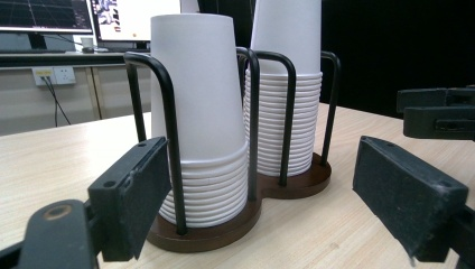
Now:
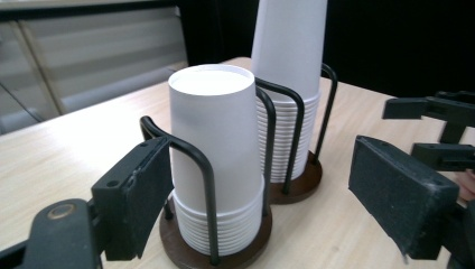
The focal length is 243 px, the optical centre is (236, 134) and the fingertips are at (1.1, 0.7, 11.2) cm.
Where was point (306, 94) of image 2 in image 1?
[303, 70]
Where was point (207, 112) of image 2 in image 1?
[178, 32]
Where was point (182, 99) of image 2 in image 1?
[157, 22]
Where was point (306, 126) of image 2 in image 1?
[305, 112]
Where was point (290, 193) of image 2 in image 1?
[288, 185]
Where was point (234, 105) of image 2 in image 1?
[205, 28]
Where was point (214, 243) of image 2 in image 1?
[180, 205]
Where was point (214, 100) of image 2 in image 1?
[184, 18]
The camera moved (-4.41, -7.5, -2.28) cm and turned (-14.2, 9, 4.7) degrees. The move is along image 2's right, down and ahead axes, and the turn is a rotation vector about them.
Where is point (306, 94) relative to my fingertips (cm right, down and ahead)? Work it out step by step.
In image 1: (303, 70)
Lens distortion: small
Without the rotation = (303, 70) rotated by (14.2, -9, -4.7) degrees = (260, -2)
Parallax in y = -2 − 94 = -96 px
Pixels from centre = -2 − 134 = -136 px
Depth = (focal length × move down − pixels from centre × move ahead) ÷ parallax = (243 × (-7.5) − (-136) × (-2.28)) ÷ (-96) = (-1822.5 − 310.08) ÷ (-96) = -2132.58 ÷ (-96) = 22.2 cm
Right of the camera = (x − centre x) × depth ÷ focal length = (306 − 236) × 22.2 ÷ 243 = 6.4 cm
Down from the camera = (y − centre y) × depth ÷ focal length = (94 − 134) × 22.2 ÷ 243 = -3.7 cm
Offset = (right, down, depth) − fingertips = (6.4, -3.7, 22.2) − (1.1, 0.7, 11.2) = (5.3, -4.4, 11.0) cm
If I closed now, would that point be between the fingertips? no
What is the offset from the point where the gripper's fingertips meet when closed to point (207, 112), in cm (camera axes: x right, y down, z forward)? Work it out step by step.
In image 1: (178, 32)
Lens distortion: small
Without the rotation = (178, 32) rotated by (14.2, -9, -4.7) degrees = (110, -50)
Parallax in y = -50 − 112 = -162 px
Pixels from centre = -50 − 134 = -184 px
Depth = (focal length × move down − pixels from centre × move ahead) ÷ parallax = (243 × (-7.5) − (-184) × (-2.28)) ÷ (-162) = (-1822.5 − 419.52) ÷ (-162) = -2242.02 ÷ (-162) = 13.8 cm
Right of the camera = (x − centre x) × depth ÷ focal length = (207 − 236) × 13.8 ÷ 243 = -1.6 cm
Down from the camera = (y − centre y) × depth ÷ focal length = (112 − 134) × 13.8 ÷ 243 = -1.2 cm
Offset = (right, down, depth) − fingertips = (-1.6, -1.2, 13.8) − (1.1, 0.7, 11.2) = (-2.7, -1.9, 2.6) cm
If I closed now, would that point be between the fingertips? no
